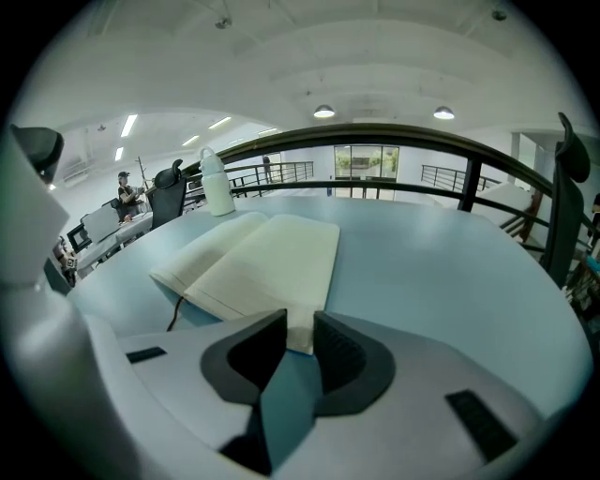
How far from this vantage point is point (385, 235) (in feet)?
0.749

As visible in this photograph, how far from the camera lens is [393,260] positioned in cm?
17.2

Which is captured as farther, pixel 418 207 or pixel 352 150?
pixel 352 150

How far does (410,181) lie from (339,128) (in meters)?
6.984

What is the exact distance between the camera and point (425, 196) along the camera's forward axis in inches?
158.63

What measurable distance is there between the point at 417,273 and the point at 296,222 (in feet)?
0.679

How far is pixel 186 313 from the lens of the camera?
0.379ft

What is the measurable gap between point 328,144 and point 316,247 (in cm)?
50.3

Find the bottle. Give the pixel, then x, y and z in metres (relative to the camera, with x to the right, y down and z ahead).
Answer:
(218, 183), at (-0.250, -0.179, 0.373)

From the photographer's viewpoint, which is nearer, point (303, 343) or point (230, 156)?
point (303, 343)

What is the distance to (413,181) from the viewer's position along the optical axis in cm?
501.3

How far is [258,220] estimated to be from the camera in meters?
0.283

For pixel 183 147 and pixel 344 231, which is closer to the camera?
pixel 344 231

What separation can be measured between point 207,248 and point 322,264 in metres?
0.174

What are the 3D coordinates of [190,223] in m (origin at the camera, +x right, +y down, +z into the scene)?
(-0.369, -0.063, 0.398)

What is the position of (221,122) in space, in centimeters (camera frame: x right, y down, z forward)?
(-277.7, -417.9, 364.3)

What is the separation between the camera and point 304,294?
0.424 ft

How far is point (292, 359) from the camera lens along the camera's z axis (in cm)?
8.7
